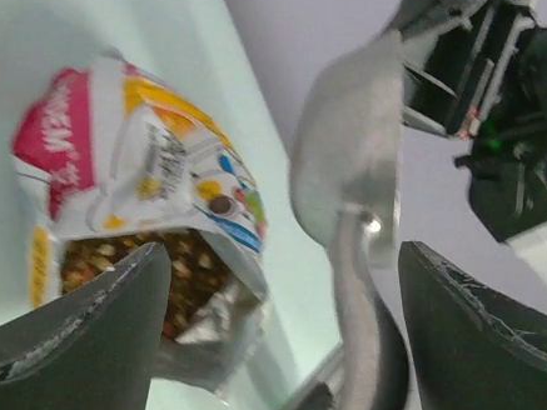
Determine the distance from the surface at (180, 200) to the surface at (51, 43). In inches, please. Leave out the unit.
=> 12.1
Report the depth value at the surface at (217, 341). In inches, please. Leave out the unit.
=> 18.0
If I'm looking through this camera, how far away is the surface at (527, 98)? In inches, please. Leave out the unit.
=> 14.1
